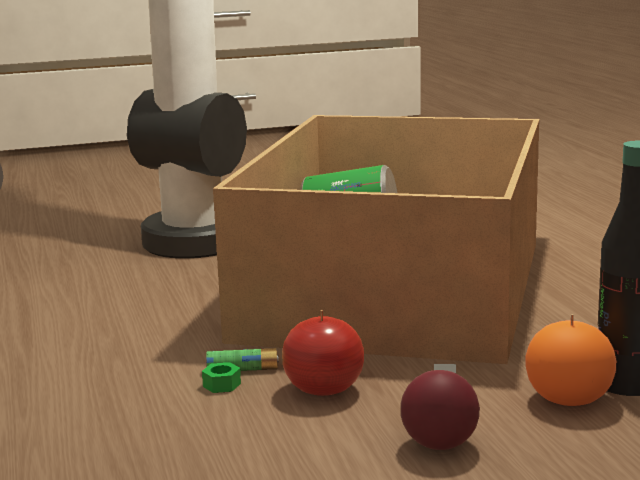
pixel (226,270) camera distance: 1.149 m.
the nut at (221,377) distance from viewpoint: 1.053 m.
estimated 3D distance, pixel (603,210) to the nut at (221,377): 0.783 m.
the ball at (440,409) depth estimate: 0.900 m.
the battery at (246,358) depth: 1.094 m.
